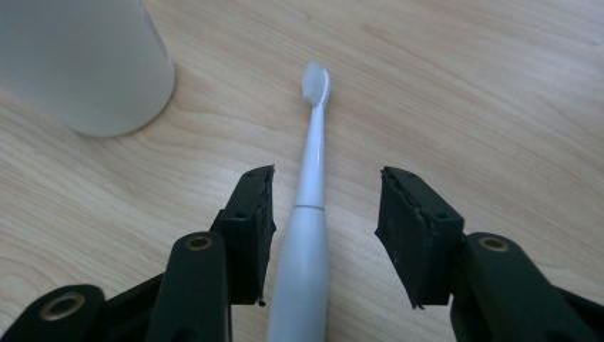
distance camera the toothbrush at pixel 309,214 14.6 centimeters.
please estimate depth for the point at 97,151 17.2 centimeters.
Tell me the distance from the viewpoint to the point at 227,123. 17.9 centimeters.
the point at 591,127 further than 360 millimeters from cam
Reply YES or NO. NO.
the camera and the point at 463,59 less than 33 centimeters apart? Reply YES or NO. YES.
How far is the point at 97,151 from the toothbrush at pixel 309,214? 12.5 centimeters.
